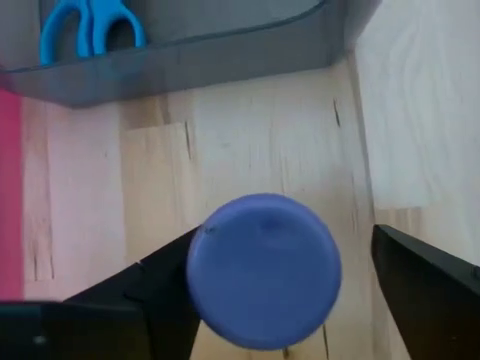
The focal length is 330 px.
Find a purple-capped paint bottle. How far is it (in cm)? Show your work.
Pixel: (264, 272)
Edges: (208, 217), (318, 326)
Apparent span = √((318 - 208)² + (326 - 217)²) = 155 px
Physical span ≈ 3.4 cm
Distance from the camera = focal length × physical span / apparent span = 330 × 3.4 / 155 = 7.2 cm
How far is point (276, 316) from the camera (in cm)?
6.8
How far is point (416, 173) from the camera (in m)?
0.161
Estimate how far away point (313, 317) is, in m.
0.070
